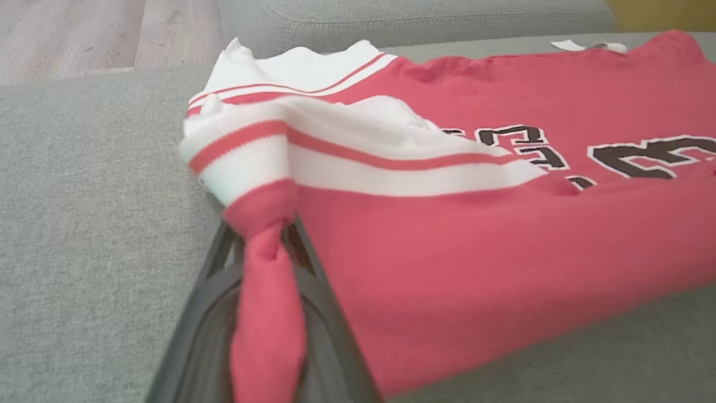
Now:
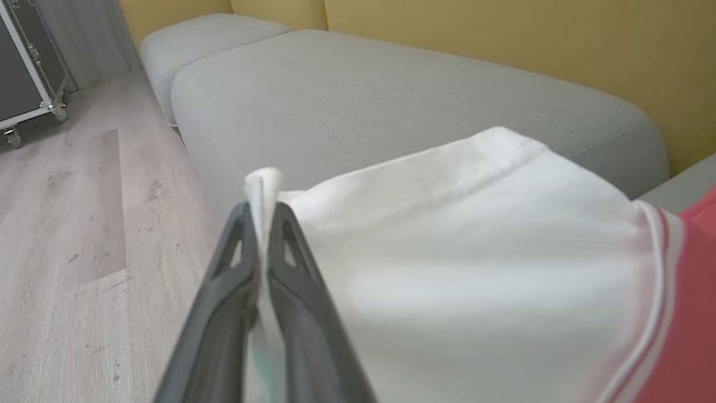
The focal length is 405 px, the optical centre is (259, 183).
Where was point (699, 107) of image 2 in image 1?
[659, 17]
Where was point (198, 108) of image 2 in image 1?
out of view
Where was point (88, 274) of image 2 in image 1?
[98, 63]
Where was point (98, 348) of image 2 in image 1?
[96, 113]
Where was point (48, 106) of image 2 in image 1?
out of view
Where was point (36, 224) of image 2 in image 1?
[60, 17]
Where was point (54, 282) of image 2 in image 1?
[67, 62]
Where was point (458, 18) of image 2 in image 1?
out of view
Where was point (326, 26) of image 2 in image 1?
out of view
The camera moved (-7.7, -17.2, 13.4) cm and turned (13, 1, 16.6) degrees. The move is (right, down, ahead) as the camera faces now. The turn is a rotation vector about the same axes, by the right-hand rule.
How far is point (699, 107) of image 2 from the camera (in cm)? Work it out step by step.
Match in image 1: (659, 17)
Lens distortion: too large to triangulate
Depth by eye ≈ 51.1 cm
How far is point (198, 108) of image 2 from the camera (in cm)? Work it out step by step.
Match in image 1: out of view, so can't triangulate
Depth by eye ≈ 95.5 cm
